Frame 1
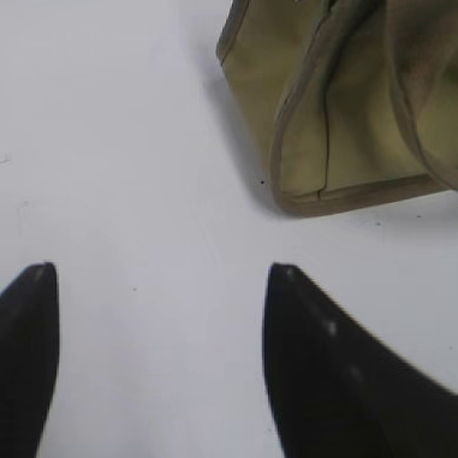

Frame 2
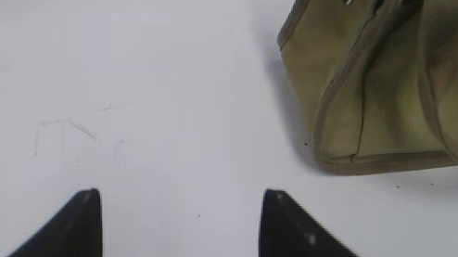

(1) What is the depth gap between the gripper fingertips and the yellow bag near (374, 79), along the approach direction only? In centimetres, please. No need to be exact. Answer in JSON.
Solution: {"estimate_cm": 21}
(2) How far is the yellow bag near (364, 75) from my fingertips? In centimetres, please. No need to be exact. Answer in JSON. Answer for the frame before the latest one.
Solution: {"estimate_cm": 25}
